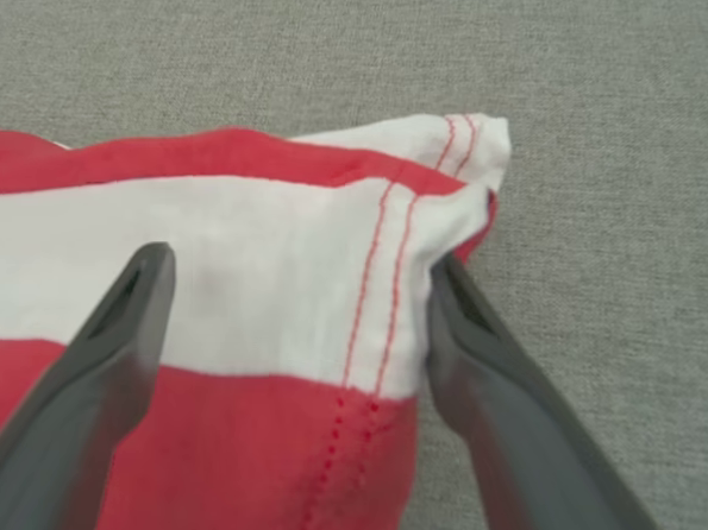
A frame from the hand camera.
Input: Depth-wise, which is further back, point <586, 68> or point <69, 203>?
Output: point <586, 68>
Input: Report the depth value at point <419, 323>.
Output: roughly 0.097m
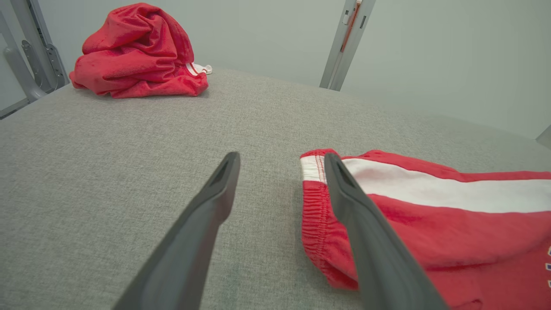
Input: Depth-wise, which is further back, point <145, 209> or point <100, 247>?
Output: point <145, 209>
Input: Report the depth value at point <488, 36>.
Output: roughly 0.641m
